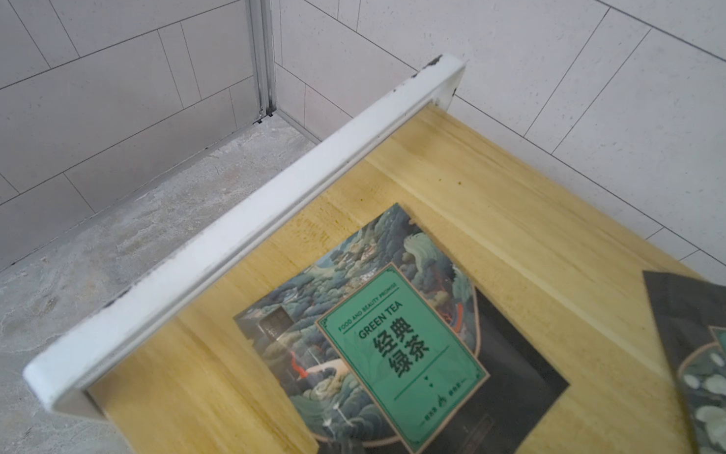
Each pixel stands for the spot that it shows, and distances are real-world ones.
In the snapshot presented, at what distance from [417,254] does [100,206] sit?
636 mm

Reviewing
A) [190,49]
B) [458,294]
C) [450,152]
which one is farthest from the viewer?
[190,49]

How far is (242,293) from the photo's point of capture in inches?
4.57

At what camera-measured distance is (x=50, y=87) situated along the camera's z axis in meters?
0.422

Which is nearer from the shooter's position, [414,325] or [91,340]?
[91,340]

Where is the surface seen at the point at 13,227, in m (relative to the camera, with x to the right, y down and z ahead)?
(-0.524, 0.000, 0.459)

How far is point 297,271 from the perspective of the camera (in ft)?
0.408

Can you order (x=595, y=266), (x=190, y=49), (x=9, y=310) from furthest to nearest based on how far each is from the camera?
(x=190, y=49) > (x=9, y=310) > (x=595, y=266)

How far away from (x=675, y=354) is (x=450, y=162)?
113mm

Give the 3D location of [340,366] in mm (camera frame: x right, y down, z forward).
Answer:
(-8, 42, 103)

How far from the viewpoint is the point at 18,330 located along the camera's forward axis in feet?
1.274

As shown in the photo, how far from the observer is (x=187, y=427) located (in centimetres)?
9.1

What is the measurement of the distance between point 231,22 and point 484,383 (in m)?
0.642

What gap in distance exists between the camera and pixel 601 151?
0.386 metres

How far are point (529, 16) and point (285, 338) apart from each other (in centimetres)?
39.5

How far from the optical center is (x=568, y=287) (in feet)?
0.462

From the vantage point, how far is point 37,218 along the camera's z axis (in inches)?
18.86

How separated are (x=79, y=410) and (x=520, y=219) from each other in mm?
176

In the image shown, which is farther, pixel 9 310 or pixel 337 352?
pixel 9 310

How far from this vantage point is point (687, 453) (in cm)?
11.1

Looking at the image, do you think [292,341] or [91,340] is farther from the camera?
[292,341]

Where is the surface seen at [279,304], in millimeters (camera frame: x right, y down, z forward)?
(-30, 26, 113)

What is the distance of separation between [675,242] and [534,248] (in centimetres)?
35.1
